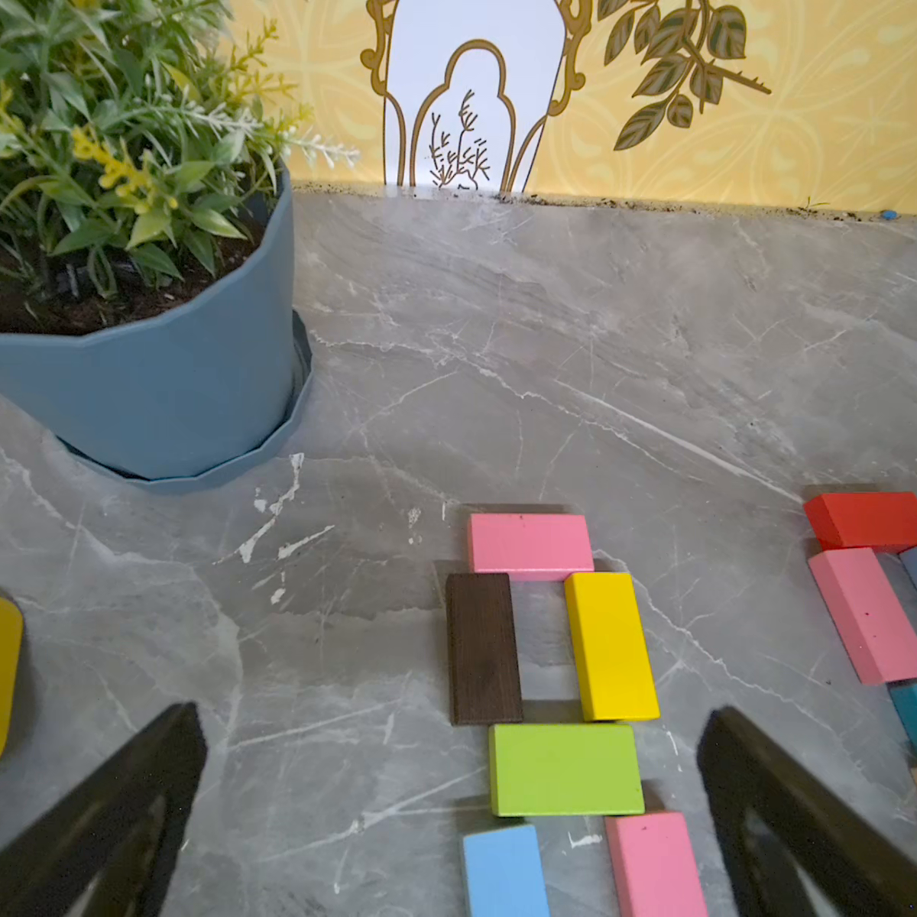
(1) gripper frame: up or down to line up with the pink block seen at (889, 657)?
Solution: down
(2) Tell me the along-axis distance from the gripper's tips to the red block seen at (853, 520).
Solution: 17.2 centimeters
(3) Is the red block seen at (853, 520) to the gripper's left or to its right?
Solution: right
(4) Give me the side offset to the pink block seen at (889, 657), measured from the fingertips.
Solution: 21.8 centimeters to the right
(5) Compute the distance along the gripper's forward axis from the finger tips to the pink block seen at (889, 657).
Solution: 11.6 centimeters
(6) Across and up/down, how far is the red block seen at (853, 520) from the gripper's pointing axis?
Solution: 22.7 centimeters to the right and 7.6 centimeters down
